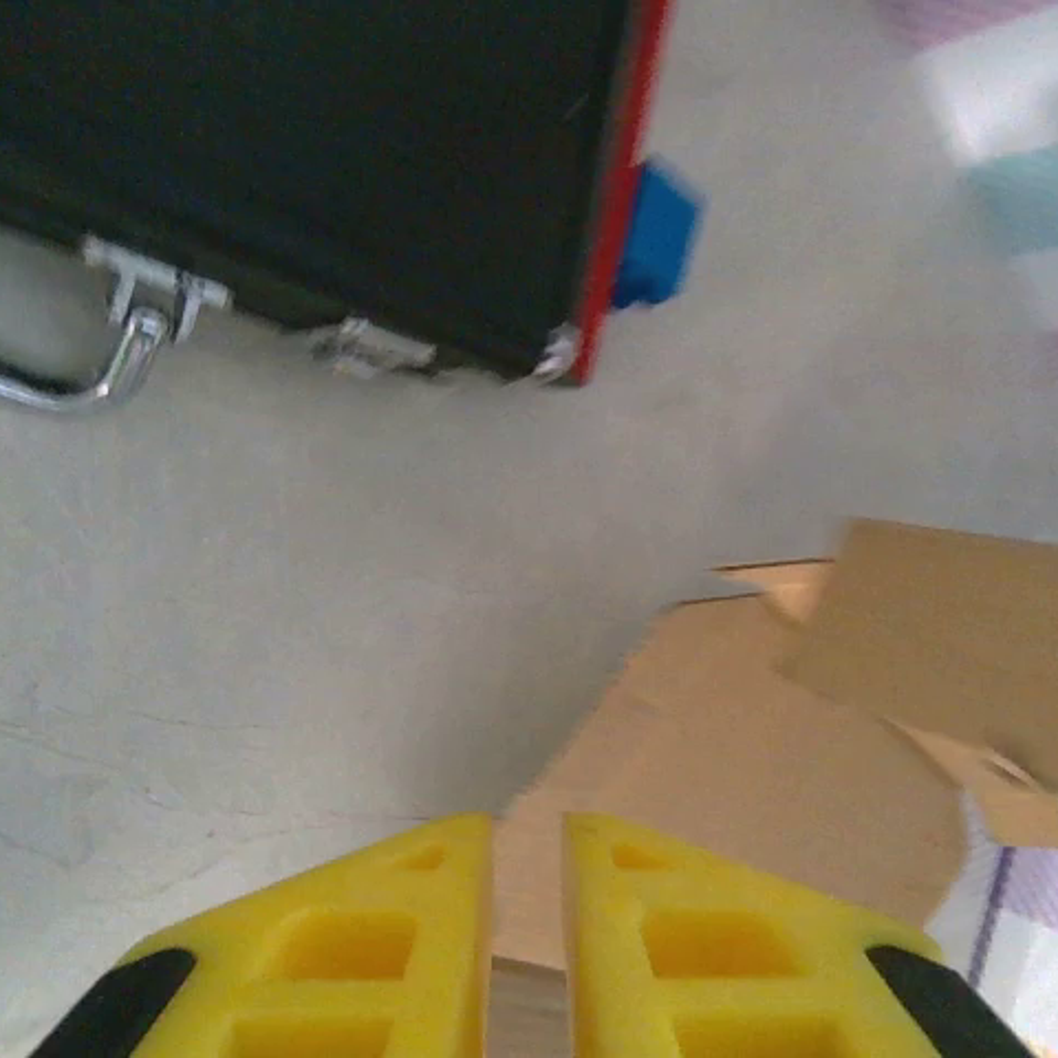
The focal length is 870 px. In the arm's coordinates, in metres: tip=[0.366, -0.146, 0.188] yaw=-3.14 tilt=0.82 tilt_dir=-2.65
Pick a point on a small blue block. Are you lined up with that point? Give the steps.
Small blue block: pixel (664, 208)
Going straight down, the gripper lands at: (56, 625)
Offset right in the image ≈ 0.189 m
Offset up in the image ≈ 0.127 m
Image right, in the arm's axes = (cos(yaw), sin(yaw)) = (cos(-3.14), sin(-3.14)) = (-1.000, -0.002)
Image up, in the arm's axes = (-sin(yaw), cos(yaw)) = (0.002, -1.000)
Move = offset right × image right + offset up × image up = 0.189 × (-1.000, -0.002) + 0.127 × (0.002, -1.000) = (-0.189, -0.127) m
Goal = tip + move = (0.366, -0.146) + (-0.189, -0.127) = (0.177, -0.273) m
Length of the move = √((-0.189)² + (-0.127)²) = 0.228 m
Lined up (within 0.02 m)? 0.228 ≥ 0.02, so no
